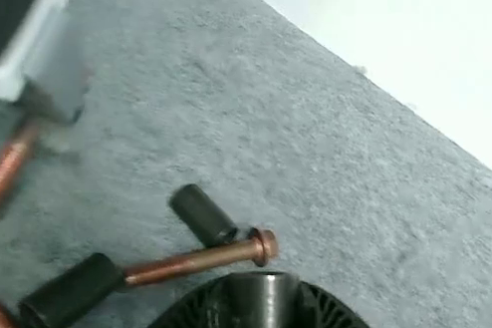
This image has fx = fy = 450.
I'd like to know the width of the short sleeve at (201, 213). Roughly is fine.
~2 cm

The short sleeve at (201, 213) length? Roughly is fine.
~4 cm

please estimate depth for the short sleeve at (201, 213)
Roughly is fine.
~22 cm

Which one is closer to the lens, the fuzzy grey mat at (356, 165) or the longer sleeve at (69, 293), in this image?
the longer sleeve

